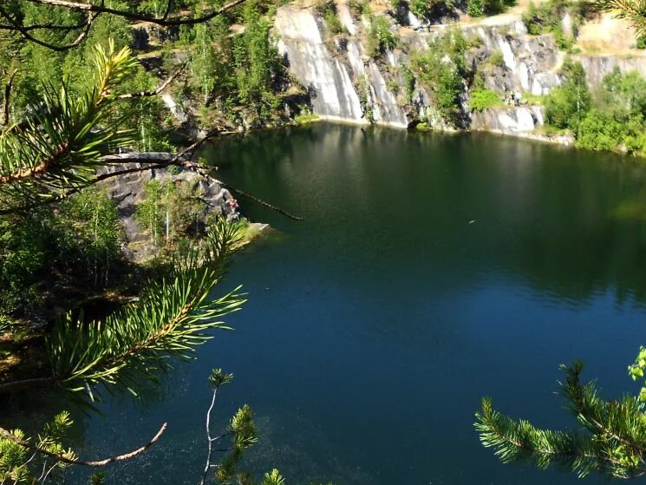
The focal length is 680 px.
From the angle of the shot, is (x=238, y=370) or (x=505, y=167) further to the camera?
(x=505, y=167)

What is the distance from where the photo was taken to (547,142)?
36.2 meters

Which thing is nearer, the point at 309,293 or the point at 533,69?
the point at 309,293

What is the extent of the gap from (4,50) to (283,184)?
1222cm

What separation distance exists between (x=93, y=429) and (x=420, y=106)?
31252mm

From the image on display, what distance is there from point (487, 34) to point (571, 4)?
5050 mm

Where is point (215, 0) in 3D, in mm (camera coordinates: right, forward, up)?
(-6329, 41787, 14445)

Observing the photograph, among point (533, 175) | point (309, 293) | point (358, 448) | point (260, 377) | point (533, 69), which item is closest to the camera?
point (358, 448)

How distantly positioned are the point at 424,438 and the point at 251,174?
19.5 m

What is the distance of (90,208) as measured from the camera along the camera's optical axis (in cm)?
2003

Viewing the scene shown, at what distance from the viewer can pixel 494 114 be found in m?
39.3

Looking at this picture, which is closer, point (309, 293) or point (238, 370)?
point (238, 370)

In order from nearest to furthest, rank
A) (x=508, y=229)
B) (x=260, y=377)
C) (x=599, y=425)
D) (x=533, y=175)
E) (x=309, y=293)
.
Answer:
(x=599, y=425), (x=260, y=377), (x=309, y=293), (x=508, y=229), (x=533, y=175)

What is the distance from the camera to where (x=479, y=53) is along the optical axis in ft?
132

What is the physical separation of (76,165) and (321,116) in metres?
43.3

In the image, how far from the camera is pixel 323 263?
2170 cm

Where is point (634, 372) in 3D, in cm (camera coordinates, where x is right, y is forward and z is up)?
(320, 675, -134)

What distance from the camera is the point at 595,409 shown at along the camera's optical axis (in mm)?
3042

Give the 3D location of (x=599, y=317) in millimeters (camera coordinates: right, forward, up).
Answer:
(7611, 18179, -2079)

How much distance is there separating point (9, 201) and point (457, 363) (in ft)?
52.1

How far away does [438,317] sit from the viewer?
727 inches

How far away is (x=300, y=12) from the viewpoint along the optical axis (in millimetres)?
43311

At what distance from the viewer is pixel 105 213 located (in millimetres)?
20131
